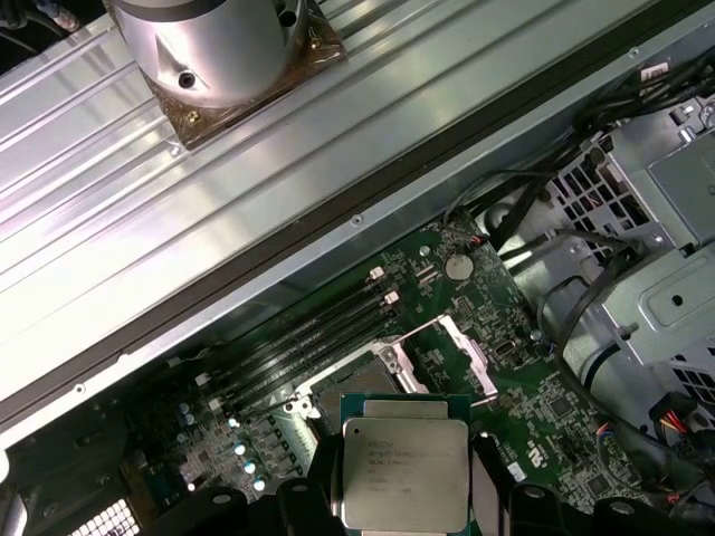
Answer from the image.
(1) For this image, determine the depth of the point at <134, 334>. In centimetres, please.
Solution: 18.6 centimetres
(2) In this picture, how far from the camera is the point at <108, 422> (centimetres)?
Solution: 27.6 centimetres
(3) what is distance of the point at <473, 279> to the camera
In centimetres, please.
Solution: 32.8 centimetres
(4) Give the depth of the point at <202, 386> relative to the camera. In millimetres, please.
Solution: 318 millimetres
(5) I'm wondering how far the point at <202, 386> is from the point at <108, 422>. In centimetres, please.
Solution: 6.3 centimetres
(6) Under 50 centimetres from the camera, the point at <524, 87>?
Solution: yes
